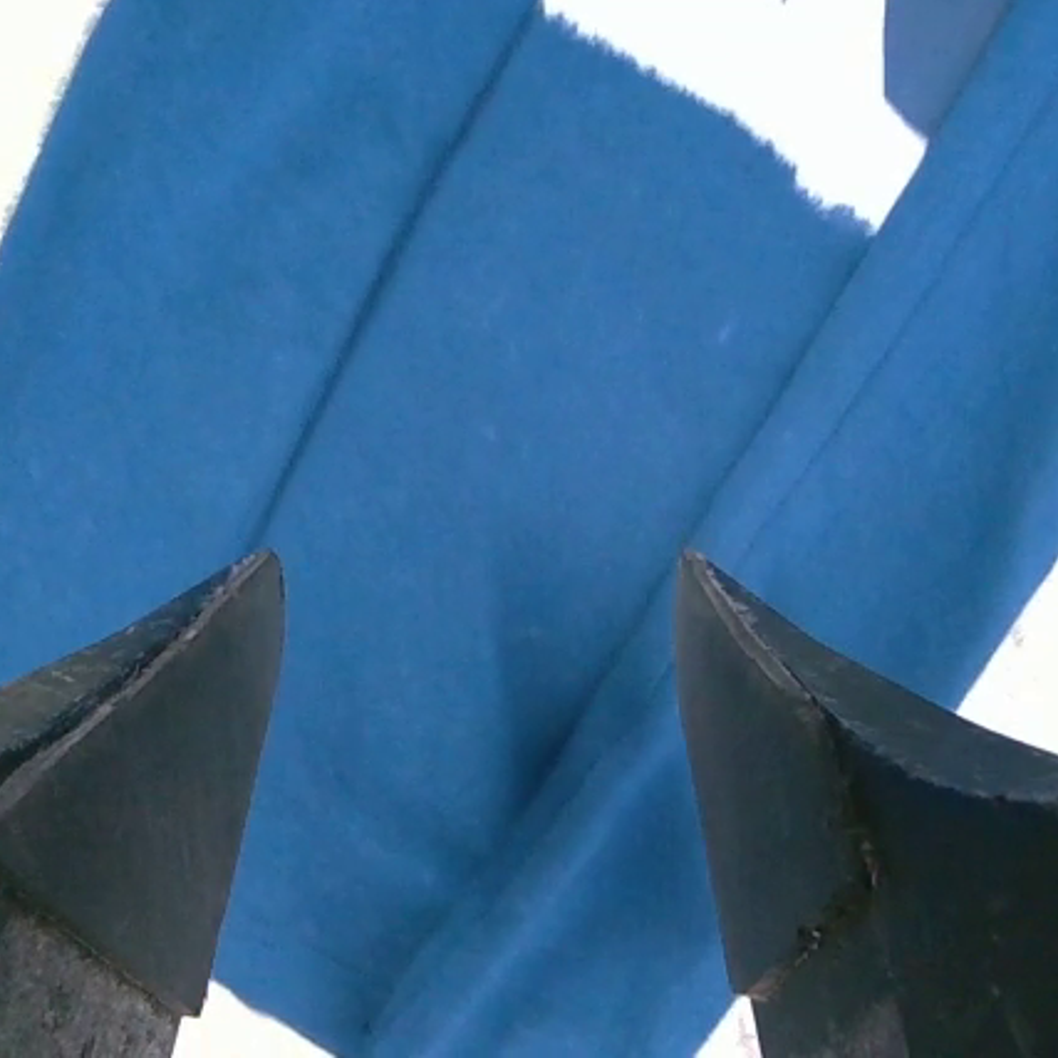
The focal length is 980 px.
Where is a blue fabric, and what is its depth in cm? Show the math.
Location: (385, 288)
Edge pixels: (73, 87), (1037, 580)
Apparent size = √((1037 - 73)² + (580 - 87)²) = 1083 px
Actual size ≈ 25.6 cm
Depth = focal length · actual size / apparent size = 980 · 25.6 / 1083 = 23.2 cm
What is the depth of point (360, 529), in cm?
24.1
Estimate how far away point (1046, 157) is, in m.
0.21
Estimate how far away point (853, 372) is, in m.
0.22
